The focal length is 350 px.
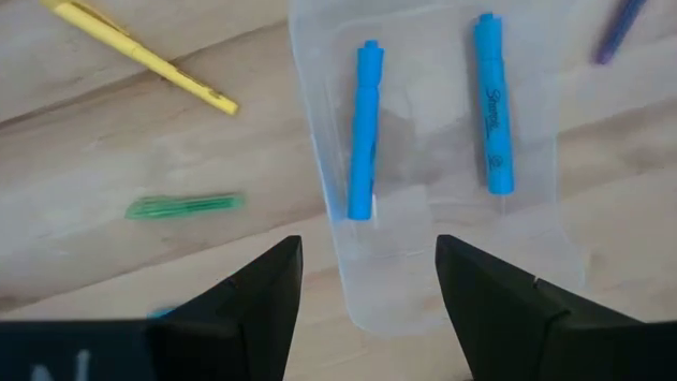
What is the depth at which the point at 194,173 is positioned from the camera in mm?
261

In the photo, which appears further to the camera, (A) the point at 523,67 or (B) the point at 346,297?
(B) the point at 346,297

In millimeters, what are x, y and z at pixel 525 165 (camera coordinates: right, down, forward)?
(140, -19, 259)

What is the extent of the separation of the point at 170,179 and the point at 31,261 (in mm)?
140

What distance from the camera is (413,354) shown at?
306 mm

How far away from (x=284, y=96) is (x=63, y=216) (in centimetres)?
19.9

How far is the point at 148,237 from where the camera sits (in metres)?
0.275

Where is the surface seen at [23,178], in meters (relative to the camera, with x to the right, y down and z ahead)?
(-0.239, -0.009, 0.262)

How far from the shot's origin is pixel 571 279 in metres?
0.286

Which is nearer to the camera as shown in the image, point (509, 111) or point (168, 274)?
point (509, 111)

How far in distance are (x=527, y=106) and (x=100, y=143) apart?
1.023 ft

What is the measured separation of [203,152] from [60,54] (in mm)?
114

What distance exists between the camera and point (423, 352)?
0.306 meters

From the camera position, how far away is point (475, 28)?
0.224 metres

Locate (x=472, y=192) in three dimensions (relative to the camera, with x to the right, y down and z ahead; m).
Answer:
(0.103, 0.002, 0.265)

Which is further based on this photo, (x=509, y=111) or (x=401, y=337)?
(x=401, y=337)

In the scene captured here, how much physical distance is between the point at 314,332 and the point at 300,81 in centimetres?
20.7

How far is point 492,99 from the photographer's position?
229mm

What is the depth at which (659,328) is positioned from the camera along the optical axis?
0.040 m

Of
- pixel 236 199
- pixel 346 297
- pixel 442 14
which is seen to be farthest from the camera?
pixel 346 297

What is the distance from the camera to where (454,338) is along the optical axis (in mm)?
302

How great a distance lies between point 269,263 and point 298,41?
0.635 ft

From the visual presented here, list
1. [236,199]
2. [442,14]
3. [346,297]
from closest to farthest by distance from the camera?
[442,14] < [236,199] < [346,297]
